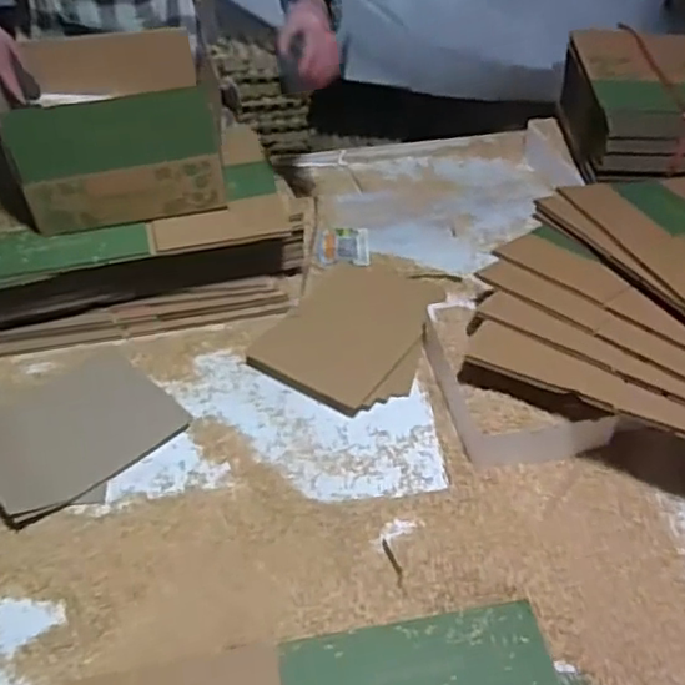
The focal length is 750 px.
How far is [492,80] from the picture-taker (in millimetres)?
2363

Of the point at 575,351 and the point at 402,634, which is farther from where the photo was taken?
the point at 575,351

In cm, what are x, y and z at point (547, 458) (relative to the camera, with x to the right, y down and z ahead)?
(25.4, 14.4, 92.1)

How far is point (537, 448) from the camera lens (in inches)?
36.13

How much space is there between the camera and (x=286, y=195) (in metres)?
1.079

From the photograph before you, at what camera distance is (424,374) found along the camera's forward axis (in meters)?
1.039

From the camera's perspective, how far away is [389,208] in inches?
53.21

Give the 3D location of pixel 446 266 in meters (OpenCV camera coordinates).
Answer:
(0.170, -0.125, 1.221)

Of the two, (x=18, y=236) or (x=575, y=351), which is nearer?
(x=575, y=351)

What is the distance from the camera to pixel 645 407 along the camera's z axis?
830 millimetres

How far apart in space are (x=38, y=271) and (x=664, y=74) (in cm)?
103.4

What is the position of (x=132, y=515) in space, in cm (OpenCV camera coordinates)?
(-23.5, 19.5, 86.4)

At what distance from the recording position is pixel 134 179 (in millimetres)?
981

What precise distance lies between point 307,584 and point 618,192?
745 millimetres

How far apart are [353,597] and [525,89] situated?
198.4cm

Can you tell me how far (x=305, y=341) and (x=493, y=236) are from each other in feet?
1.393

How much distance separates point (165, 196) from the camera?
1006mm

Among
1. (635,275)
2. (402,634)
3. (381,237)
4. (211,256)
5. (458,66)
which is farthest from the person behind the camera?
(458,66)

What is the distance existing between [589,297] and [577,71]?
0.532 m

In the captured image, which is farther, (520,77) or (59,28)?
(520,77)

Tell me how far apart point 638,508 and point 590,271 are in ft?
1.045

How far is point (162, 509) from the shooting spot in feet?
2.864

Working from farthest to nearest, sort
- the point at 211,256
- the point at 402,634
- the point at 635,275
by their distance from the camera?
the point at 211,256 > the point at 635,275 > the point at 402,634
